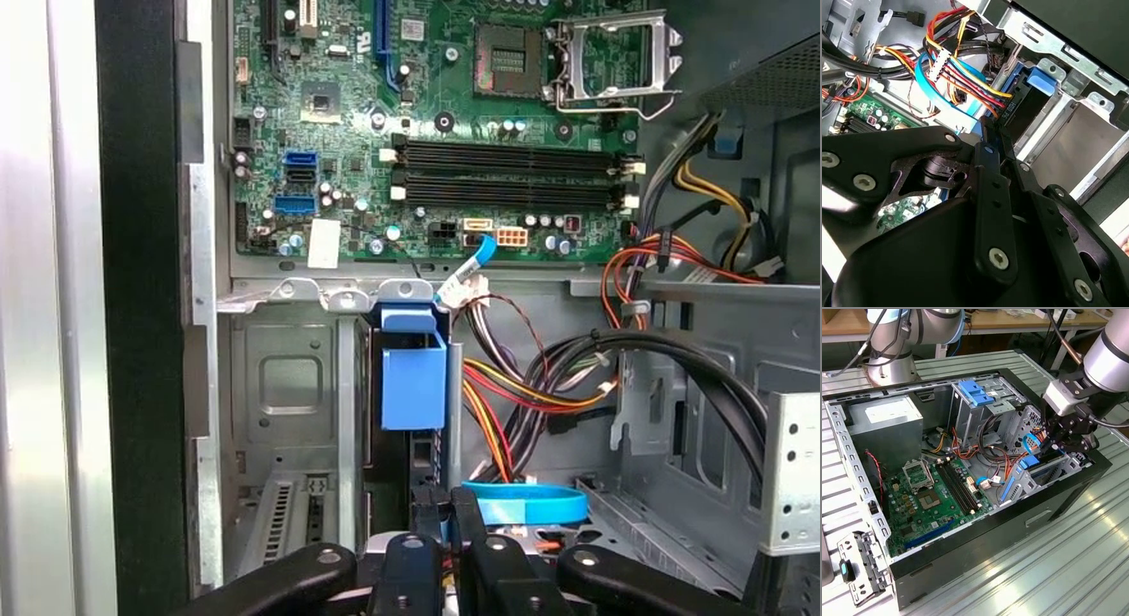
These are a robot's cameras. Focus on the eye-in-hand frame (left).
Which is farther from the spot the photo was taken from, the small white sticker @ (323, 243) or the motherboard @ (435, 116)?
motherboard
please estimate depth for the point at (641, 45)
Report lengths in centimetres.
30.7
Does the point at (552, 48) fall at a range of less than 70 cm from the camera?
Yes
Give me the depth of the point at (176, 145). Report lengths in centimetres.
13.2
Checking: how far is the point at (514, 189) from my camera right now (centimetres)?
30.1
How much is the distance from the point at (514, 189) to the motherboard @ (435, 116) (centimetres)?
6.3
